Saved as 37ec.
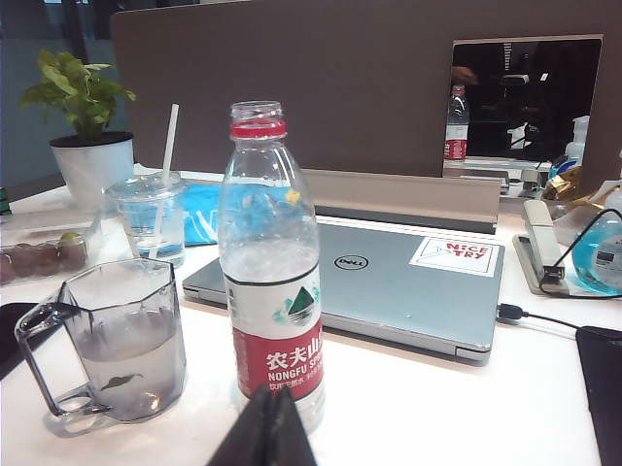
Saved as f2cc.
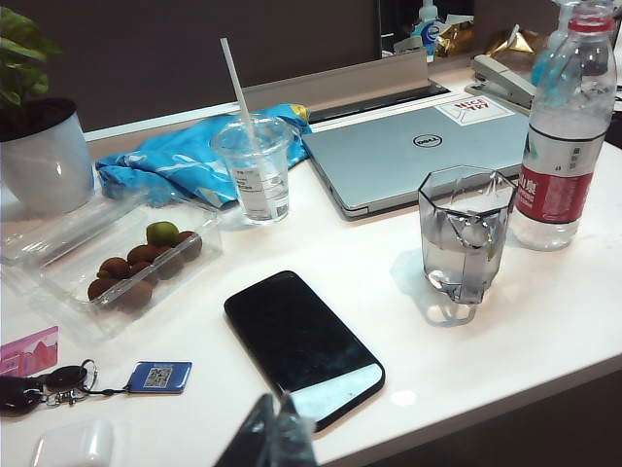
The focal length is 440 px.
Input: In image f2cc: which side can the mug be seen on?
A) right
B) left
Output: A)
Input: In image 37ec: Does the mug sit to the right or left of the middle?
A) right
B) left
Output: B)
